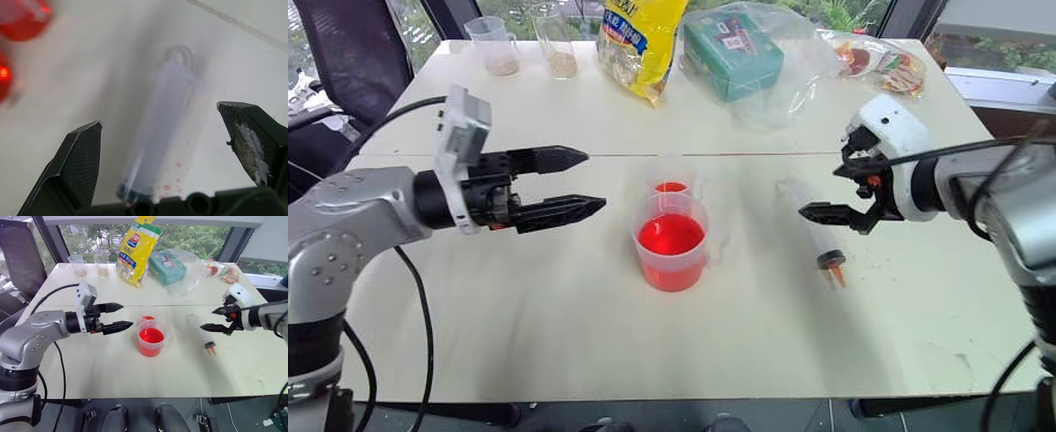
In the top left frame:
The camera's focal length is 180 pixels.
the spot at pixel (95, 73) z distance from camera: 18.6 centimetres
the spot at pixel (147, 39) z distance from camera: 19.6 centimetres
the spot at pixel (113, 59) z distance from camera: 19.0 centimetres
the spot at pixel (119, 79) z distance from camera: 18.6 centimetres
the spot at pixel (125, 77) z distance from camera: 18.6 centimetres
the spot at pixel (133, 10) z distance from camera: 20.1 centimetres
